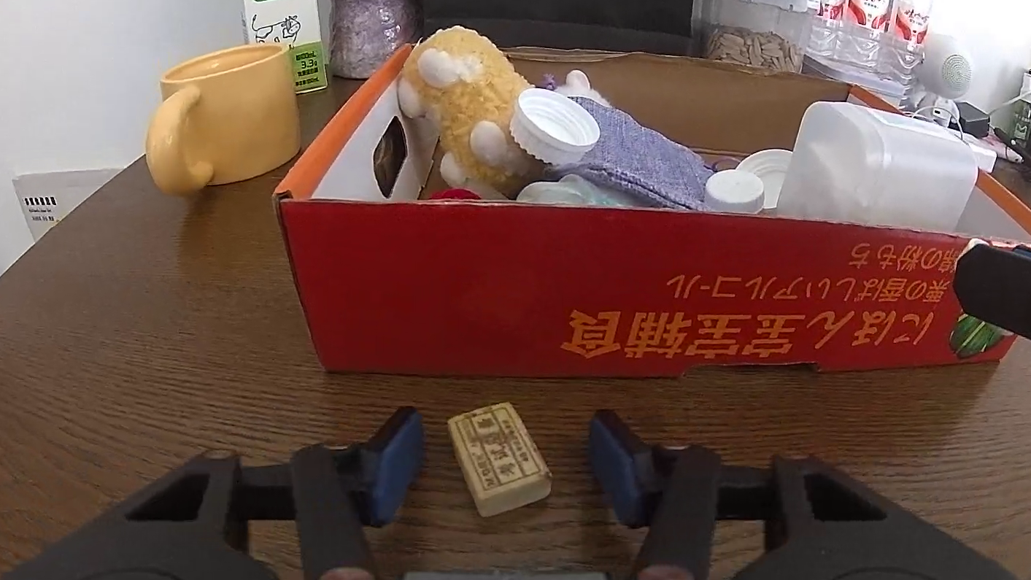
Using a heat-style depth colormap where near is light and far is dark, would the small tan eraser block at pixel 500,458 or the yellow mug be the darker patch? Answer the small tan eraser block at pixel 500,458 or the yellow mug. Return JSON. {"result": "the yellow mug"}
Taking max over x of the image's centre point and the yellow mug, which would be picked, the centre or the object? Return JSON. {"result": "the centre"}
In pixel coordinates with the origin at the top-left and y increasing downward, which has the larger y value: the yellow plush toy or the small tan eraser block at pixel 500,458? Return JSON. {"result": "the small tan eraser block"}
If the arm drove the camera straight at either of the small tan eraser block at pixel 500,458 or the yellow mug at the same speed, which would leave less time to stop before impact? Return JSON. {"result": "the small tan eraser block"}
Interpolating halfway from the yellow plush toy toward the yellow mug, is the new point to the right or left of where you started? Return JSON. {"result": "left"}
